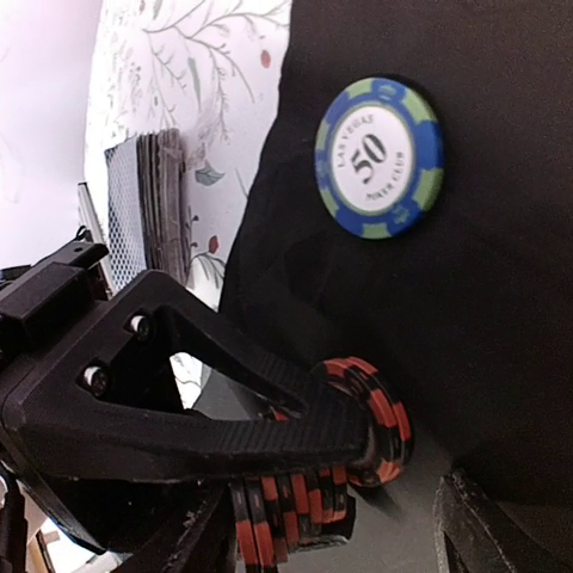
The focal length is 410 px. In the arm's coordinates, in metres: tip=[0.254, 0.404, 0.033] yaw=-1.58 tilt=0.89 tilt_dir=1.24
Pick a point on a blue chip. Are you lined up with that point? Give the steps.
Blue chip: at (380, 155)
Where the gripper would land if lowered vertically: (335, 492)
Error right in the image: about -0.003 m
Error up in the image: about 0.081 m
Image right, in the arm's axes = (cos(yaw), sin(yaw)) = (cos(-1.58), sin(-1.58)) = (-0.009, -1.000)
Image up, in the arm's axes = (-sin(yaw), cos(yaw)) = (1.000, -0.009)
Move = error right * image right + error up * image up = -0.003 * (-0.009, -1.000) + 0.081 * (1.000, -0.009) = (0.081, 0.002) m
Target = tip + move = (0.254, 0.404) + (0.081, 0.002) = (0.335, 0.406) m
Length of the move = sqrt(0.081^2 + 0.002^2) = 0.081 m
Lined up (within 0.02 m)? 0.081 >= 0.02, so no
